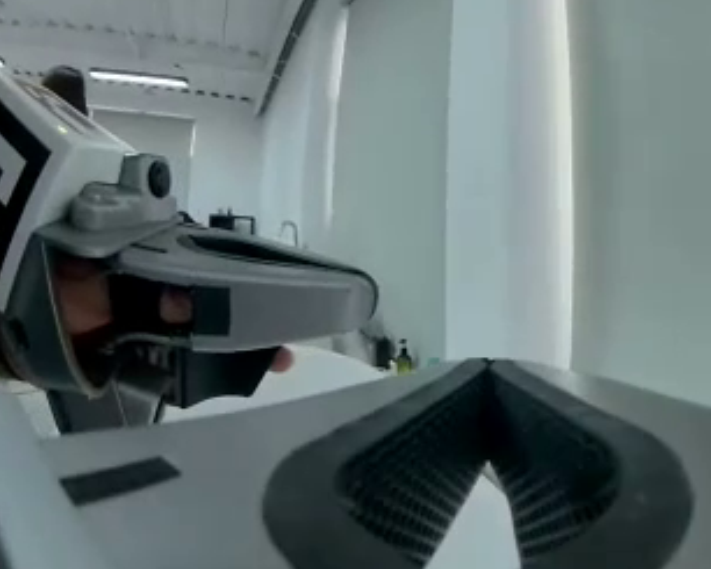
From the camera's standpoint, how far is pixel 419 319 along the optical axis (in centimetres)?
123.3

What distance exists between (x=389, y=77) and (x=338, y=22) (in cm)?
100.3

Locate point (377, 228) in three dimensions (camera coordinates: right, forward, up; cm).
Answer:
(8.6, 149.6, 22.8)

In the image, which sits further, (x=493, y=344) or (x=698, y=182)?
(x=493, y=344)

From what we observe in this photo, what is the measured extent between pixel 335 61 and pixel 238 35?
1.75 metres

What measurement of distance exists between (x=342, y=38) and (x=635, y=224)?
2.13 m

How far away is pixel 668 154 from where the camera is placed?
0.38 m

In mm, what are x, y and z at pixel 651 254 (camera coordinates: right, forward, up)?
(471, 441, 22)

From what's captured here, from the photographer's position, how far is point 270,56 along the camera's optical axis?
3.13m

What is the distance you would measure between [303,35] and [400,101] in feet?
6.02

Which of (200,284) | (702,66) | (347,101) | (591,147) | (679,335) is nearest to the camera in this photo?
(200,284)

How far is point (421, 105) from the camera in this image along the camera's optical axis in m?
1.08

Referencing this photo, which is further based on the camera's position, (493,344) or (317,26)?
(317,26)

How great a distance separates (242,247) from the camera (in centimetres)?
18.4

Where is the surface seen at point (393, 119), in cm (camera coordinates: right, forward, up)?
(12.0, 128.5, 63.3)

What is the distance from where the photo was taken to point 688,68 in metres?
0.30

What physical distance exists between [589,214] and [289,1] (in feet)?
8.58

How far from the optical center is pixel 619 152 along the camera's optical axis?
1.520 feet

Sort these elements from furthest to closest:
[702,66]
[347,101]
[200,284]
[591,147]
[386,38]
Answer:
1. [347,101]
2. [386,38]
3. [591,147]
4. [702,66]
5. [200,284]

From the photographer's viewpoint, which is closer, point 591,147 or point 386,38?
point 591,147

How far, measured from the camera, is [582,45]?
1.581 feet

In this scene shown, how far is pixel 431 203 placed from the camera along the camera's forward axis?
1.08m

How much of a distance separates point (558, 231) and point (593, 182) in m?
0.12
